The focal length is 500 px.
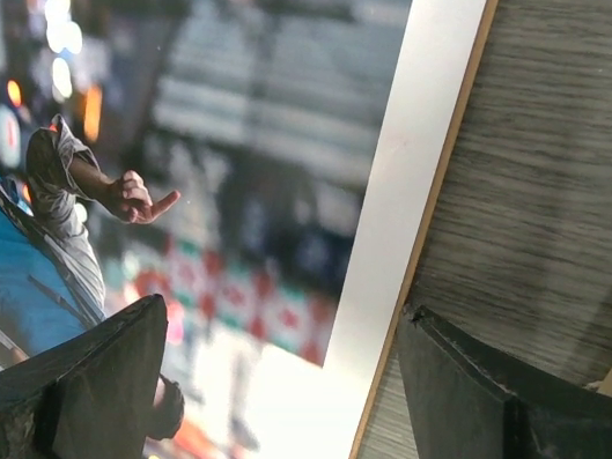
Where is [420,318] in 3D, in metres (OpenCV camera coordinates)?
(0.029, 0.023, 0.128)

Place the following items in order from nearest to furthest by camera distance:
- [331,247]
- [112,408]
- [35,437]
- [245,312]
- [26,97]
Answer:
[35,437] < [112,408] < [331,247] < [245,312] < [26,97]

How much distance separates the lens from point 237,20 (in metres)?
0.15

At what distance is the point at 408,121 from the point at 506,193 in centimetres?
3.1

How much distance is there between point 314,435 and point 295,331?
0.04m

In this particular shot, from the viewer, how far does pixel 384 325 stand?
0.15 m

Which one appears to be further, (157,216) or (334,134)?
(157,216)

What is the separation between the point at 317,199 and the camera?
15.2cm

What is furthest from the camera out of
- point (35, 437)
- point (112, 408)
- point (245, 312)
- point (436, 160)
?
point (245, 312)

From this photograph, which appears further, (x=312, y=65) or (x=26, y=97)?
(x=26, y=97)

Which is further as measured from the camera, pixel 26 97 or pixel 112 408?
pixel 26 97

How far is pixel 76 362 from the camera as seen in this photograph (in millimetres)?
92

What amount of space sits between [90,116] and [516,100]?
14.5 centimetres

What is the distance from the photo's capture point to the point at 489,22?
0.12 m

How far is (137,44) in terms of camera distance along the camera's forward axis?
167mm

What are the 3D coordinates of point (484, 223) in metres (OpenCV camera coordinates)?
(0.047, -0.001, 0.133)

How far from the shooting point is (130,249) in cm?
19.3

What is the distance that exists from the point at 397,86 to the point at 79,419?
0.350 feet

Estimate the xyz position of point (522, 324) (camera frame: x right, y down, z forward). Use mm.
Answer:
(58, 26, 135)

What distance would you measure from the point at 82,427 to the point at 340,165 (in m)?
0.09

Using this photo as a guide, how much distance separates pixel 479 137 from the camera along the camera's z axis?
128mm

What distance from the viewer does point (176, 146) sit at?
0.17 m

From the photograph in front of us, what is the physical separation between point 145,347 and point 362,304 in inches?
2.57
